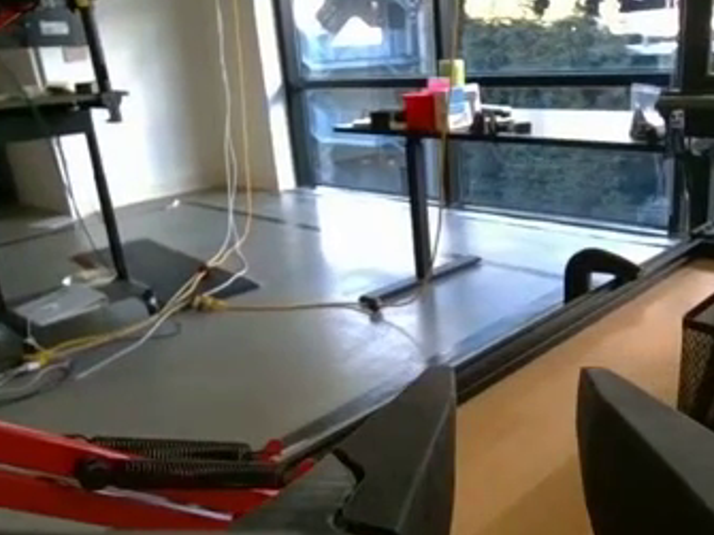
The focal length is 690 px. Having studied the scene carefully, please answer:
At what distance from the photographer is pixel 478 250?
11.493ft

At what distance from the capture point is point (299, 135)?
4928 mm

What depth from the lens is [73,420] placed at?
2.277 m

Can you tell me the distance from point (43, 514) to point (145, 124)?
14.906 feet

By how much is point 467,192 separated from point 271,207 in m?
1.435

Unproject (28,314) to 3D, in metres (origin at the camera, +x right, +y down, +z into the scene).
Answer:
(-1.256, 0.184, 2.869)

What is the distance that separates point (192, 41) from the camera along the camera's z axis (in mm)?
4507

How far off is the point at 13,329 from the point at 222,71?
2403mm

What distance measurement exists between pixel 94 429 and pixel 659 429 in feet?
7.627

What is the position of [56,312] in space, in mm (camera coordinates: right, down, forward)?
(-1160, 177, 2883)

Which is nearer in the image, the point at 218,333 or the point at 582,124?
the point at 582,124

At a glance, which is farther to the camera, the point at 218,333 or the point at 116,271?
the point at 116,271

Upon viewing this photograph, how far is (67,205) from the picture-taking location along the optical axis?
12.931 feet

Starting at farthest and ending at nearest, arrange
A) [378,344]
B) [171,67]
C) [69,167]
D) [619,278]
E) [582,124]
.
[171,67]
[69,167]
[378,344]
[582,124]
[619,278]

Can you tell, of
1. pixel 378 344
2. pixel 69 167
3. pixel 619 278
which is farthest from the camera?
pixel 69 167

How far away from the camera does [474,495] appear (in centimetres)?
39.4

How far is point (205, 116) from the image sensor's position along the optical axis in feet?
15.396

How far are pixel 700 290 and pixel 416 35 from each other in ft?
11.921

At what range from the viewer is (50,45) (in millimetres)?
2785

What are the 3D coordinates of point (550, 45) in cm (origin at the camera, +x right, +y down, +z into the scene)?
(97.2, -111.1, 336.8)

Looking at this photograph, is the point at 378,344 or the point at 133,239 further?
the point at 133,239

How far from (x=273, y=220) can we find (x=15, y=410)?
2291 millimetres

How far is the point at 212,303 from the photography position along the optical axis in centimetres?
312.6
